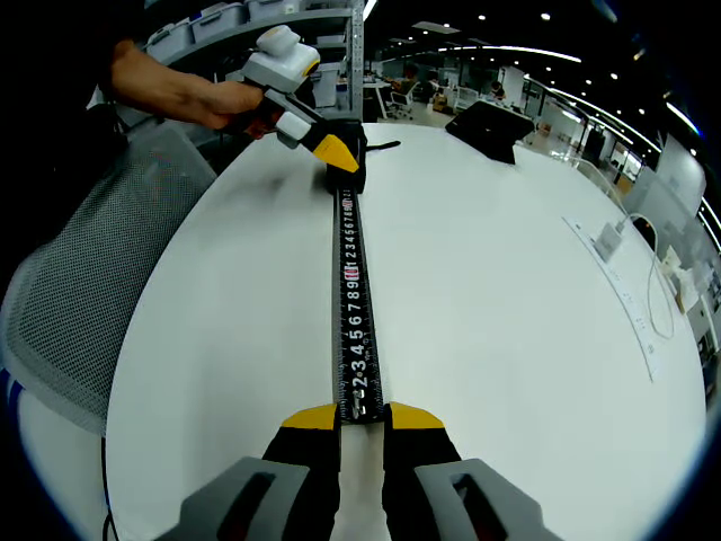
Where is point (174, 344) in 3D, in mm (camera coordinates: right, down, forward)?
(-153, 46, 144)

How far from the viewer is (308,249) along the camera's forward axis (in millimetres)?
209

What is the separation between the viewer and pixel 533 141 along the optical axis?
312.8 centimetres

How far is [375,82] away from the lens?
302.2cm

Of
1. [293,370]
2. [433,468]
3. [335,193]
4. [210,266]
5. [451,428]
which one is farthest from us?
[335,193]

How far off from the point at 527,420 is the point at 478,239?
179mm

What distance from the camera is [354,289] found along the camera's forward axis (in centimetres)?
16.6

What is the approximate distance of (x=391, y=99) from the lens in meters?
3.37

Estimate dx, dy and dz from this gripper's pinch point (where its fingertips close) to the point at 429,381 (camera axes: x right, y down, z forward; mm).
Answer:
(37, -3, 13)

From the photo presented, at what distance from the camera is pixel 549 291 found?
185mm

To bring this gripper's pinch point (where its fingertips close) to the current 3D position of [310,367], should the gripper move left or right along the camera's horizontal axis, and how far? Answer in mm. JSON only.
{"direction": "left", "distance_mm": 38}

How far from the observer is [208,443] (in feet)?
0.34

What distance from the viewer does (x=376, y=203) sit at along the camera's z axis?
0.26 meters

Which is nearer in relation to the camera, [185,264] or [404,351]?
[404,351]

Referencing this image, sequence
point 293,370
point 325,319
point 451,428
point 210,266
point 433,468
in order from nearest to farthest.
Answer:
point 433,468 → point 451,428 → point 293,370 → point 325,319 → point 210,266

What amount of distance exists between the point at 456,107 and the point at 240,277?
5.46 m

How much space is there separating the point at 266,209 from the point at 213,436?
23.9cm

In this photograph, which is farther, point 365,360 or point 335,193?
point 335,193

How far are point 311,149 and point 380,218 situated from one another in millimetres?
105

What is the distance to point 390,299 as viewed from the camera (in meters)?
0.18

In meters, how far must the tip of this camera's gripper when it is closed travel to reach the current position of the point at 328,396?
0.03

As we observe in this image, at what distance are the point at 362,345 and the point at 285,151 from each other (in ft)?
1.37

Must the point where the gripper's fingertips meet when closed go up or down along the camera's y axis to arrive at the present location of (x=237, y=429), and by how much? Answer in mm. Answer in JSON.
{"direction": "down", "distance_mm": 26}

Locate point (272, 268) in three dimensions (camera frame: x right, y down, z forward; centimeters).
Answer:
(-7.9, -1.6, 19.4)

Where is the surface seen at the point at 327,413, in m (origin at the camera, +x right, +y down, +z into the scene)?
(-0.015, 0.053, 0.090)

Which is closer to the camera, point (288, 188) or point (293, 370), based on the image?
point (293, 370)

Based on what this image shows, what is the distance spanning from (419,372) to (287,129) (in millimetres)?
253
